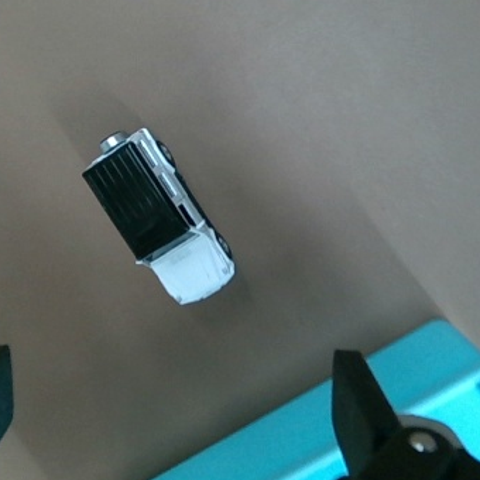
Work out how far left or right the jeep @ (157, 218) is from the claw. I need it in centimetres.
left 2.5 cm
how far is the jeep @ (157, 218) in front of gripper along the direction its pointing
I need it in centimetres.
around 20.1 cm
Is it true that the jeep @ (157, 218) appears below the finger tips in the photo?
no
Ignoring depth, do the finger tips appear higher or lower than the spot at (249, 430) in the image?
higher
